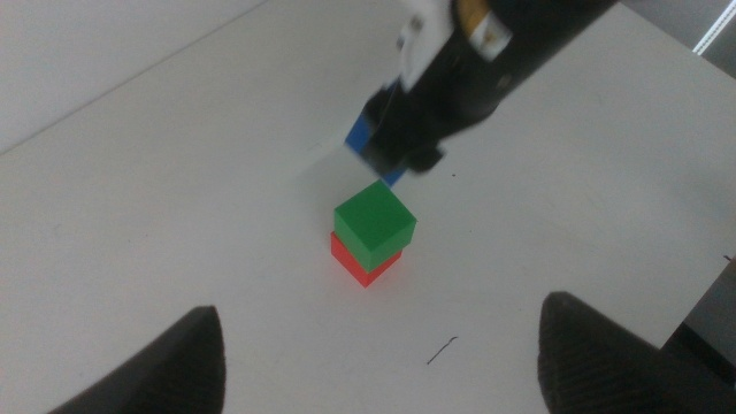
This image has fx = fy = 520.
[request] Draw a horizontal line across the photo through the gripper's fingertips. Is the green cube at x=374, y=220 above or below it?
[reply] In the photo, the green cube at x=374, y=220 is above the gripper's fingertips.
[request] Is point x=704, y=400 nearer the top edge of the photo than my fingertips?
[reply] No.
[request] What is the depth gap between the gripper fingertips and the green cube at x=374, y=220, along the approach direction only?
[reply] It's 282 mm.
